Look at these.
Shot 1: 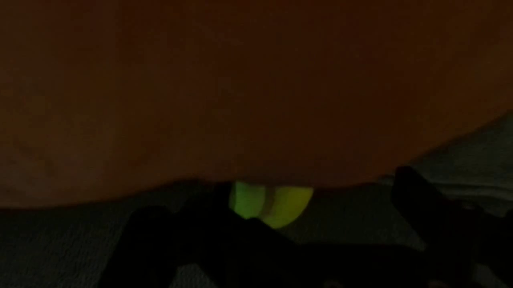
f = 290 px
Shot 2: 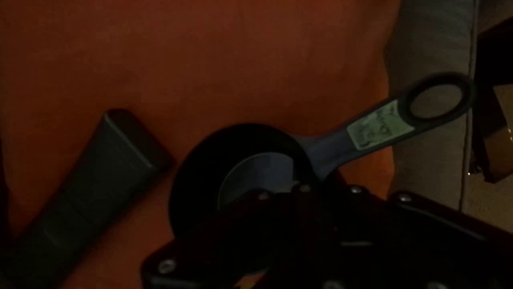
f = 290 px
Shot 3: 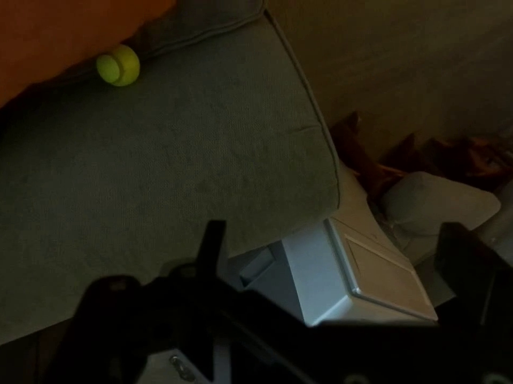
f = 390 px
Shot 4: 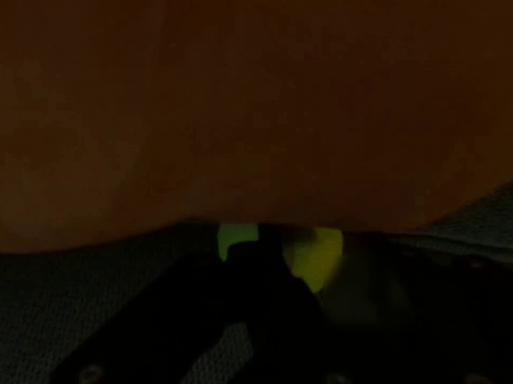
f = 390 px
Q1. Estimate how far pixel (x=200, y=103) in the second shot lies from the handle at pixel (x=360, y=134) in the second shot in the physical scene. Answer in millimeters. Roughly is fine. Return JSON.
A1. {"estimate_mm": 119}

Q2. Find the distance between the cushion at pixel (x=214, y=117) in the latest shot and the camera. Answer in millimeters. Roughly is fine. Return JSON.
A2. {"estimate_mm": 65}

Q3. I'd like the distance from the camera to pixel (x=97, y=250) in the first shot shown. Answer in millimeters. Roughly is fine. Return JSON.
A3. {"estimate_mm": 192}

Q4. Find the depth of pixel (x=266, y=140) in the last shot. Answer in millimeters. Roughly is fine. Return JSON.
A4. {"estimate_mm": 73}

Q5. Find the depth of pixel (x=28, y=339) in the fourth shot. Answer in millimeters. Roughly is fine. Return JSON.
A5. {"estimate_mm": 191}

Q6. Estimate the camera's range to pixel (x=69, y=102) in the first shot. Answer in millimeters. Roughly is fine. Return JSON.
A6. {"estimate_mm": 52}

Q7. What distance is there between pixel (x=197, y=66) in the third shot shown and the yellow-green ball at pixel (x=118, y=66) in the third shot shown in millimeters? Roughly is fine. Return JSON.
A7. {"estimate_mm": 121}

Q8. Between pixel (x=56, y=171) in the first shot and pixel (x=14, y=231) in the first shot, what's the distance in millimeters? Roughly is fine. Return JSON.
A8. {"estimate_mm": 180}

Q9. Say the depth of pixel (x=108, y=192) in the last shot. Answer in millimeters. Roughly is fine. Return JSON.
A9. {"estimate_mm": 79}

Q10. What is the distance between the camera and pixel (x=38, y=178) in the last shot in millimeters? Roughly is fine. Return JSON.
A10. {"estimate_mm": 73}

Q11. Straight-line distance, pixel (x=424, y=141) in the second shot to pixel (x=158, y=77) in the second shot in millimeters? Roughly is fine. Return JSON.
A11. {"estimate_mm": 312}

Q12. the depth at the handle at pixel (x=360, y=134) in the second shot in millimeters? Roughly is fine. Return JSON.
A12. {"estimate_mm": 149}

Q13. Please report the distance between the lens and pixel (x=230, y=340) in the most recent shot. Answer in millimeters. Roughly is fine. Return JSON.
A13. {"estimate_mm": 189}

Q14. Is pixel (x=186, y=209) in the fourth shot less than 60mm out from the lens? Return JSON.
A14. {"estimate": false}

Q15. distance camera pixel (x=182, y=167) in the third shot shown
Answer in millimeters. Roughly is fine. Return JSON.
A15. {"estimate_mm": 555}

